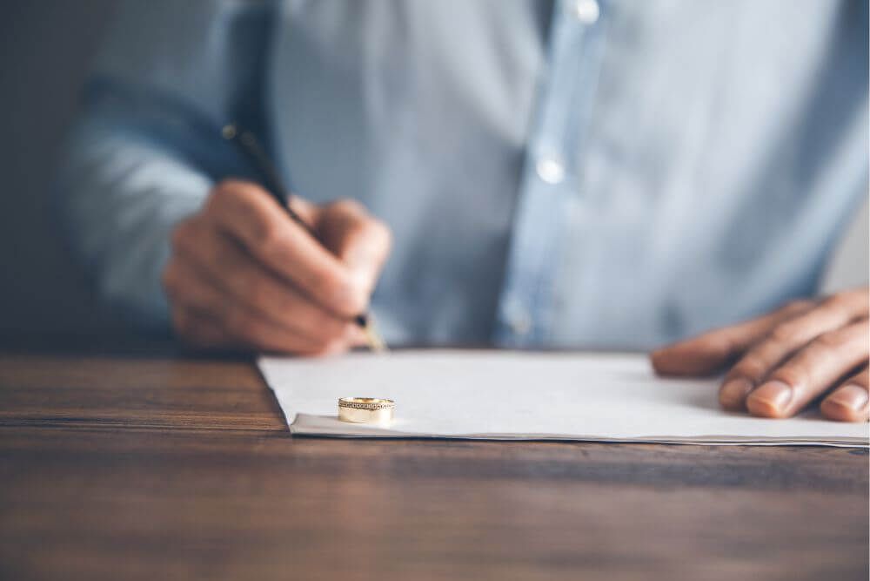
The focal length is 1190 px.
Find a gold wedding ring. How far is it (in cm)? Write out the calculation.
Position in the image: (365, 410)
Endpoints: (338, 408), (394, 408)
Size in the image = 394 - 338 = 56 px
Actual size ≈ 2.0 cm
Depth = focal length · actual size / size in the image = 1190 · 2.0 / 56 = 42.5 cm
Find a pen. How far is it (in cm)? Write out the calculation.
Position in the image: (284, 201)
Endpoints: (231, 123), (383, 349)
Size in the image = √((383 - 231)² + (349 - 123)²) = 272 px
Actual size ≈ 13.4 cm
Depth = focal length · actual size / size in the image = 1190 · 13.4 / 272 = 58.6 cm
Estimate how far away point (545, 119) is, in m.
0.754
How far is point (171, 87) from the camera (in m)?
0.803
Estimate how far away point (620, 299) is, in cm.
78.2
